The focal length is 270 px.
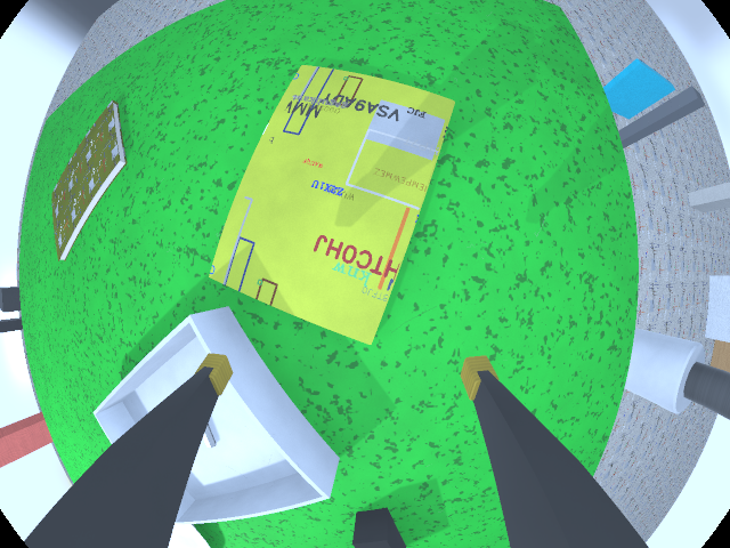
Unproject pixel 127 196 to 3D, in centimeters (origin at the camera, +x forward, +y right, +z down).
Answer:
(18.1, -22.9, -7.4)

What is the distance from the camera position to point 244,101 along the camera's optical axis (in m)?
0.173

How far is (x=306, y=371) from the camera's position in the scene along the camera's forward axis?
0.561 ft

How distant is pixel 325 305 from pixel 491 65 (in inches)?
9.08

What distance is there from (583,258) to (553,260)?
3.1 cm

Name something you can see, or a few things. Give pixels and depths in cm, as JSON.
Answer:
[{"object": "block", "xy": [376, 530], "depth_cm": 14.3}, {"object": "book", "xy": [333, 198], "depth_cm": 15.7}, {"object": "tray", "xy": [240, 445], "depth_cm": 17.2}]

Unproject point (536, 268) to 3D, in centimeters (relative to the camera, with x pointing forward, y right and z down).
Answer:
(16.1, 11.9, -0.4)

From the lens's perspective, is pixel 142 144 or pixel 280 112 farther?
pixel 142 144

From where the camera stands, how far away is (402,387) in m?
0.167

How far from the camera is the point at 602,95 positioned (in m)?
0.152

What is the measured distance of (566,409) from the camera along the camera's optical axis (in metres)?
0.159

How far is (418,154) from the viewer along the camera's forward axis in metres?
0.154

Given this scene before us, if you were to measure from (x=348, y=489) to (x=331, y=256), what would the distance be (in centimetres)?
18.5

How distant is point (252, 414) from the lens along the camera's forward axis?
128mm

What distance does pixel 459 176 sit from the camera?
0.537 ft

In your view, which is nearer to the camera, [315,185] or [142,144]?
[315,185]

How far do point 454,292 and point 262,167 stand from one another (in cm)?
14.9
